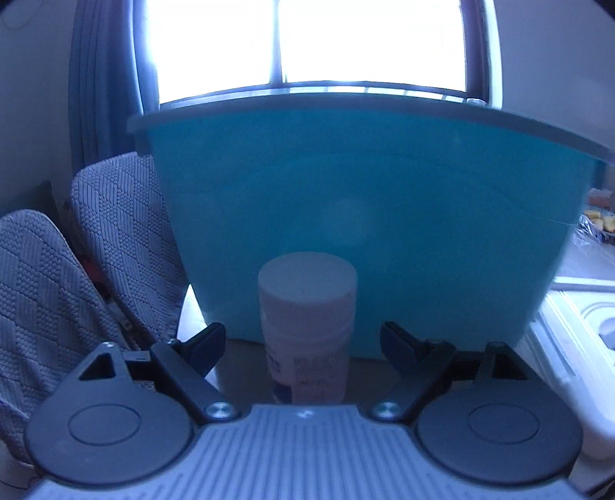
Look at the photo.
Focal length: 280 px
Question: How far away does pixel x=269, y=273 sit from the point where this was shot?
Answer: 13.5 cm

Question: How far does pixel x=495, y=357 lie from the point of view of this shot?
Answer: 7.1 cm

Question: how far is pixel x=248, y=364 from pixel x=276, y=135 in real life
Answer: 15.7 cm

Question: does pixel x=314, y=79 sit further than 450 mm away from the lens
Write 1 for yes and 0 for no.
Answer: 1

